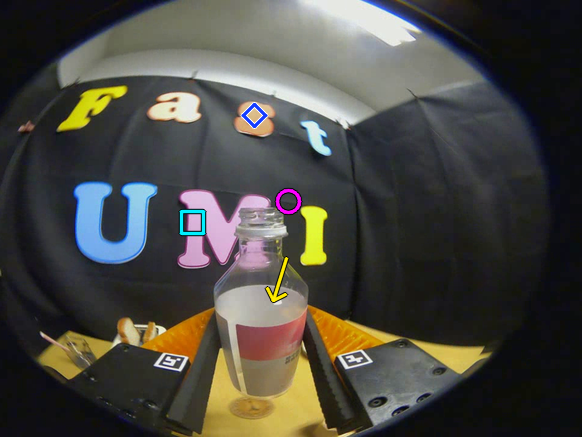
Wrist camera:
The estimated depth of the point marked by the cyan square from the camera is 590 mm.
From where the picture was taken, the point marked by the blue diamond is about 844 mm away.
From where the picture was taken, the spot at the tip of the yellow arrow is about 99 mm away.
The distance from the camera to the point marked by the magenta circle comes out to 841 mm.
